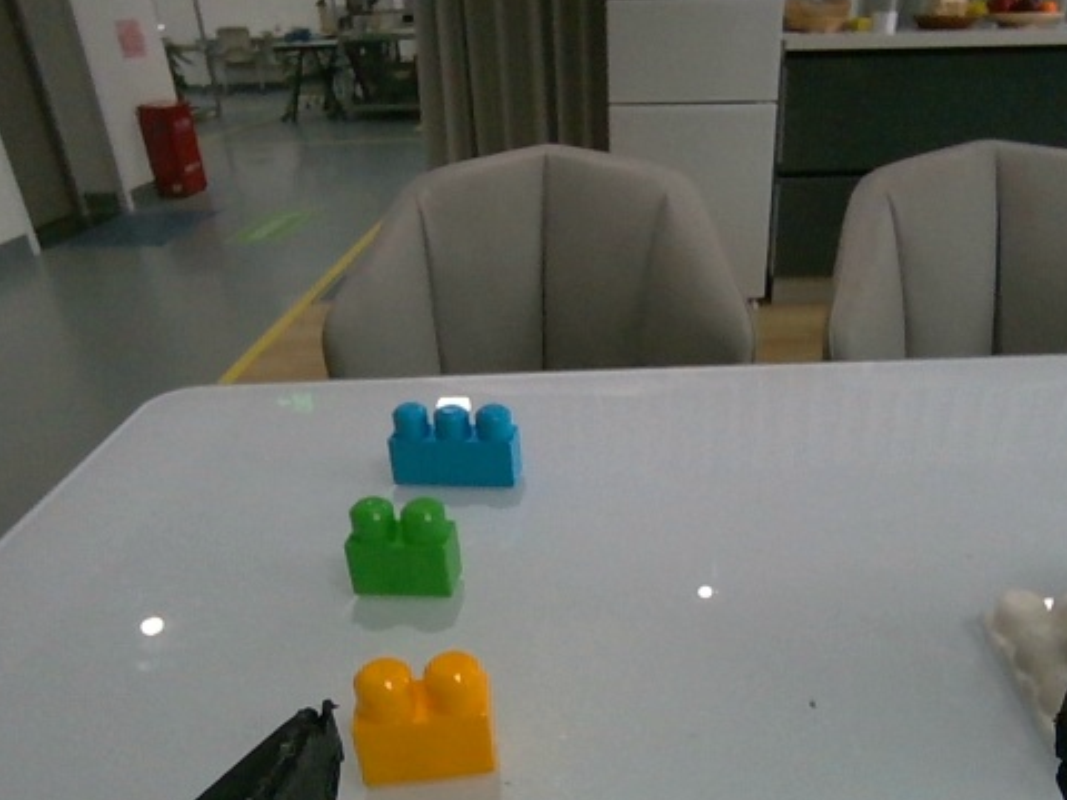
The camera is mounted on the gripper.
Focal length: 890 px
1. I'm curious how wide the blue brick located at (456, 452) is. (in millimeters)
roughly 59 mm
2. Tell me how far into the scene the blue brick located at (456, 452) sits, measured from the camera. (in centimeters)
Roughly 66.3 cm from the viewpoint.
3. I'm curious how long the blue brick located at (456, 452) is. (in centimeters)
Somewhere around 9.8 cm.
